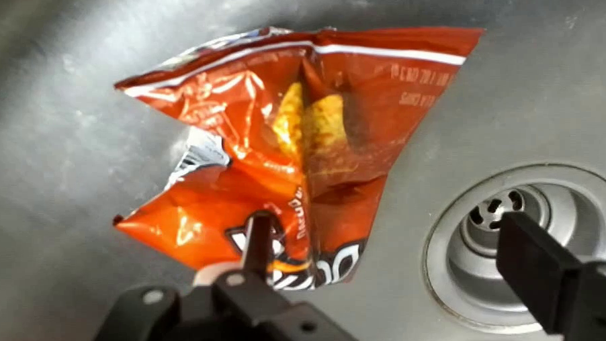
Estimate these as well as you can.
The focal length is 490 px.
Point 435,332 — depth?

I'd estimate 30.7 cm.

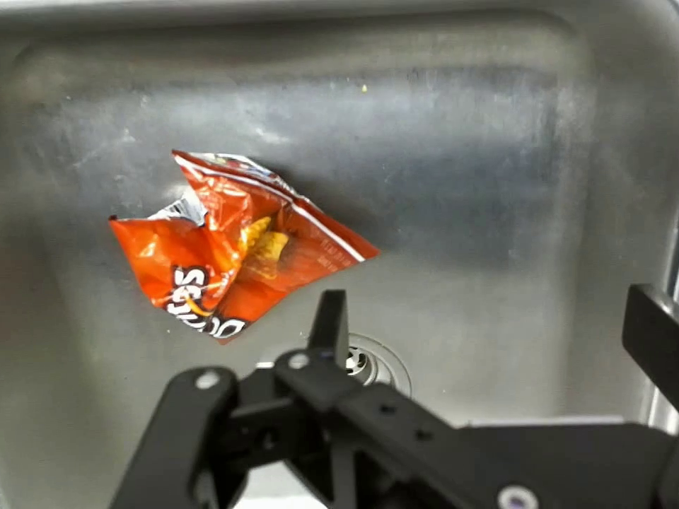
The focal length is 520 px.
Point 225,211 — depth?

I'd estimate 29.9 cm.

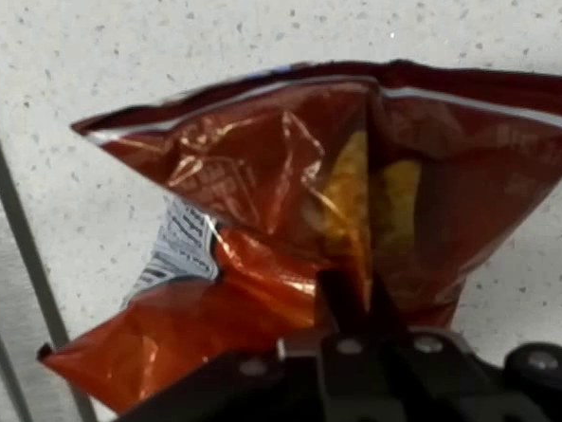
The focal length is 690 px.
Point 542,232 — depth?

I'd estimate 28.3 cm.

